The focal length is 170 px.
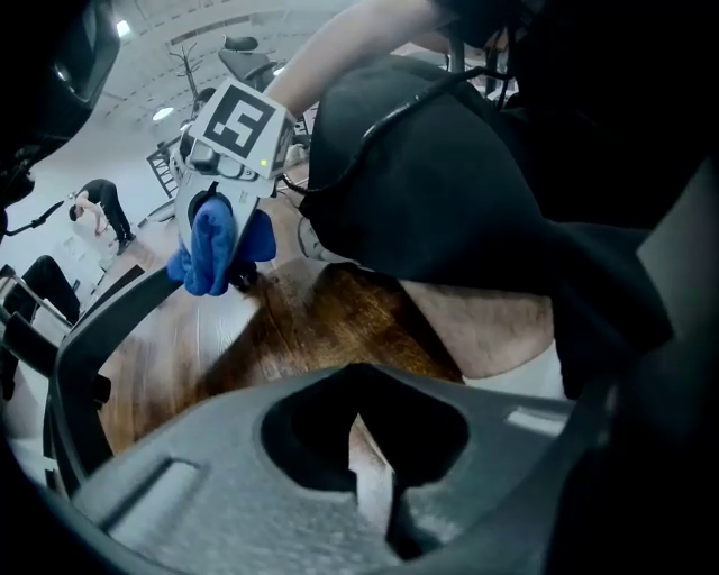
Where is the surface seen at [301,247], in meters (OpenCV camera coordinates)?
(-0.070, -0.044, 0.198)

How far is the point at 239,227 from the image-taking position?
0.162 m

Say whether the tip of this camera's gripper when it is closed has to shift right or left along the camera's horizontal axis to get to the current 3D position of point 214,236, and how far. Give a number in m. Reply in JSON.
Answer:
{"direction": "left", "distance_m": 0.152}

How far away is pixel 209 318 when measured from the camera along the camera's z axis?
0.733 feet

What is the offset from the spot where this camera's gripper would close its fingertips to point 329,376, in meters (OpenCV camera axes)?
(-0.023, -0.007, -0.033)

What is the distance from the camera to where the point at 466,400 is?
0.051 meters

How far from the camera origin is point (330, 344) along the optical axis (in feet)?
0.599

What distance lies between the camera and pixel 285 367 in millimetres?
169

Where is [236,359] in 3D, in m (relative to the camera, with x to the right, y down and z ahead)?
(-0.157, 0.098, 0.178)

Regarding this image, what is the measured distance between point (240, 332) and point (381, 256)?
214 millimetres

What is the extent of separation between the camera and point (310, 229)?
185 millimetres

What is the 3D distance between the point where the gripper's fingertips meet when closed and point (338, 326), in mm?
91

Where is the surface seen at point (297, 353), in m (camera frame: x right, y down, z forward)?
(-0.071, 0.080, 0.179)

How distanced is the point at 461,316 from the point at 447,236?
0.161 feet

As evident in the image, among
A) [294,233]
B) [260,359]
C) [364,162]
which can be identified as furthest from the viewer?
[294,233]

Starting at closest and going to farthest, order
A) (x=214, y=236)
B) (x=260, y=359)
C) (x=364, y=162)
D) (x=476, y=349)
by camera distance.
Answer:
(x=476, y=349) < (x=364, y=162) < (x=214, y=236) < (x=260, y=359)

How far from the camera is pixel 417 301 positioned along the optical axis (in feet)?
0.405

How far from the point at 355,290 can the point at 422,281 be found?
4.86 inches

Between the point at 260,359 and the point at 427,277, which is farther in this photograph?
the point at 260,359

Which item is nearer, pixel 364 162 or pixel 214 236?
pixel 364 162

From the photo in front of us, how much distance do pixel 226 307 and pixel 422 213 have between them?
0.302 meters

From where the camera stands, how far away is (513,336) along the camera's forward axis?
73 mm

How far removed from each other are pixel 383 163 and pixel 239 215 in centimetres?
15.8

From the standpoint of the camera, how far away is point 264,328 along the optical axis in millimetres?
204

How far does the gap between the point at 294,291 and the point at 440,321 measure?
0.198 m

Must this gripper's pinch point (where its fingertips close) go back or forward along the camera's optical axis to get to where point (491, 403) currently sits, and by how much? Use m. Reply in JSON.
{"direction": "back", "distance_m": 0.064}

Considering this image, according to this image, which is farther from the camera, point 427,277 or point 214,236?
point 214,236
